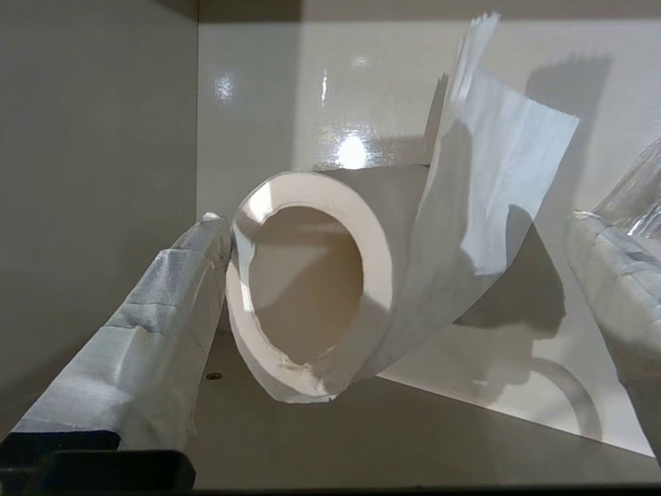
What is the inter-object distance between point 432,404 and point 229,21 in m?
0.222

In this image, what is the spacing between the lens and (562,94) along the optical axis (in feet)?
0.594

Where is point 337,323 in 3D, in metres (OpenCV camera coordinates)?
(0.002, 0.024, 0.141)

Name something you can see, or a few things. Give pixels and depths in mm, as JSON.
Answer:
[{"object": "toilet paper roll", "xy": [328, 274], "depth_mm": 147}]

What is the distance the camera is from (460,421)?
0.204 metres

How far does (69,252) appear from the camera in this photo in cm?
20.5

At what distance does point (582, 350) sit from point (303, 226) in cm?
14.2

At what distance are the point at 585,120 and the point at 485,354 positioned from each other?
111mm

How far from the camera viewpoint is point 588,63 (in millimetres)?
175

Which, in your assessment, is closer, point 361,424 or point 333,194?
point 333,194

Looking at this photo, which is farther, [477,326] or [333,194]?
[477,326]

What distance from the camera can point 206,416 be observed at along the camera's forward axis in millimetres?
202

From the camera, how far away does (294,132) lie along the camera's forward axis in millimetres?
239

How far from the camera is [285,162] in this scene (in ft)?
0.801

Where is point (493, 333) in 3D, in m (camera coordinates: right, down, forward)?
(0.076, 0.040, 0.209)

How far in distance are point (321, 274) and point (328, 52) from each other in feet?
0.421

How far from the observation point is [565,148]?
177mm

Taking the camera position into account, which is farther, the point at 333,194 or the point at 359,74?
the point at 359,74
